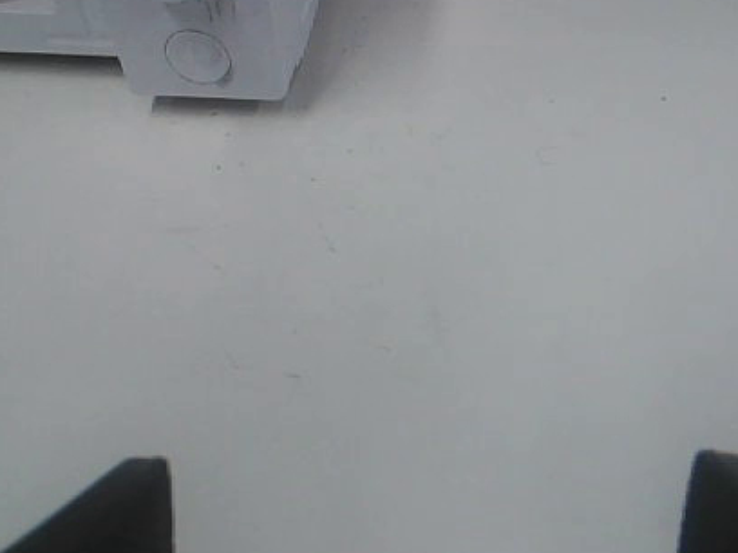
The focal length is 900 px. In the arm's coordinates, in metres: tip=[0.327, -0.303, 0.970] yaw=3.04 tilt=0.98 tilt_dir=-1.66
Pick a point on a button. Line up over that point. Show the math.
Button: at (196, 55)
Where the gripper would land: below the picture
Offset right in the picture: about -0.124 m
Offset up in the picture: about 0.354 m
Picture right, in the arm's axes = (cos(yaw), sin(yaw)) = (cos(3.04), sin(3.04)) = (-0.995, 0.101)
Picture up, in the arm's axes = (-sin(yaw), cos(yaw)) = (-0.101, -0.995)
Move = offset right * picture right + offset up * picture up = -0.124 * (-0.995, 0.101) + 0.354 * (-0.101, -0.995) = (0.088, -0.365) m
New position = tip + move = (0.327, -0.303) + (0.088, -0.365) = (0.415, -0.668) m
Length of the move = sqrt(0.088^2 + (-0.365)^2) = 0.375 m
Lined up to begin with (within 0.02 m)? 0.375 >= 0.02, so no
